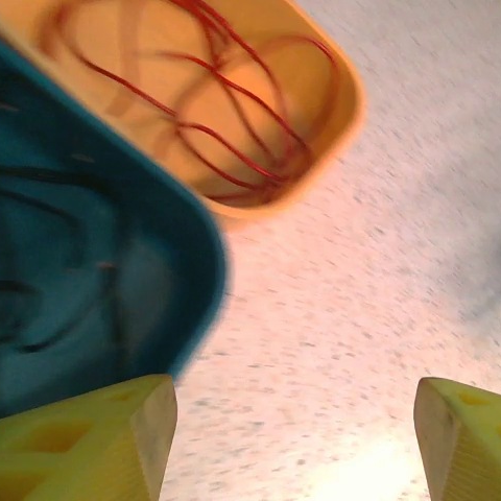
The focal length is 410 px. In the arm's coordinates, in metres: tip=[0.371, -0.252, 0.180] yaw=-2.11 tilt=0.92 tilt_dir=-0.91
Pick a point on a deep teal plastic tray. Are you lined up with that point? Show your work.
Deep teal plastic tray: pixel (91, 263)
Going straight down, the gripper lands at: (175, 400)
Error right in the image: about -0.057 m
Error up in the image: about 0.074 m
Image right, in the arm's axes = (cos(yaw), sin(yaw)) = (cos(-2.11), sin(-2.11)) = (-0.513, -0.858)
Image up, in the arm's axes = (-sin(yaw), cos(yaw)) = (0.858, -0.513)
Move = error right * image right + error up * image up = -0.057 * (-0.513, -0.858) + 0.074 * (0.858, -0.513) = (0.093, 0.011) m
Target = tip + move = (0.371, -0.252) + (0.093, 0.011) = (0.464, -0.241) m
Length of the move = sqrt(0.093^2 + 0.011^2) = 0.094 m
Lined up (within 0.02 m)? 0.094 >= 0.02, so no
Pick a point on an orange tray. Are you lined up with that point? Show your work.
Orange tray: pixel (165, 28)
Going straight down, the gripper lands at: (175, 400)
Error right in the image: about -0.037 m
Error up in the image: about 0.262 m
Image right, in the arm's axes = (cos(yaw), sin(yaw)) = (cos(-2.11), sin(-2.11)) = (-0.513, -0.858)
Image up, in the arm's axes = (-sin(yaw), cos(yaw)) = (0.858, -0.513)
Move = error right * image right + error up * image up = -0.037 * (-0.513, -0.858) + 0.262 * (0.858, -0.513) = (0.244, -0.103) m
Target = tip + move = (0.371, -0.252) + (0.244, -0.103) = (0.615, -0.355) m
Length of the move = sqrt(0.244^2 + (-0.103)^2) = 0.265 m
Lined up (within 0.02 m)? 0.265 >= 0.02, so no
